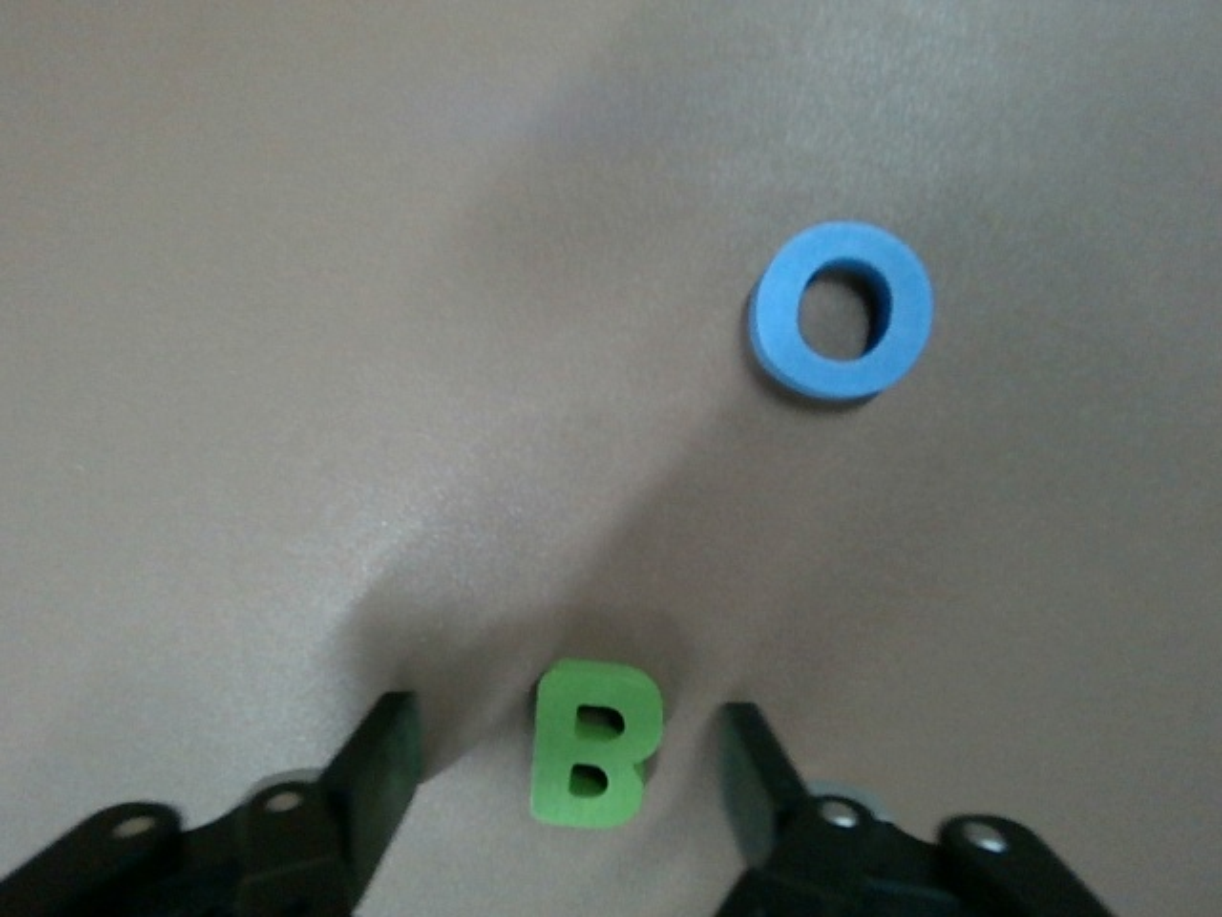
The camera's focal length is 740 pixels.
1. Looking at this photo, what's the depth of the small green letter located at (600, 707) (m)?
I'd say 0.150 m.
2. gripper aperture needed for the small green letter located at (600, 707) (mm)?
It measures about 23 mm.
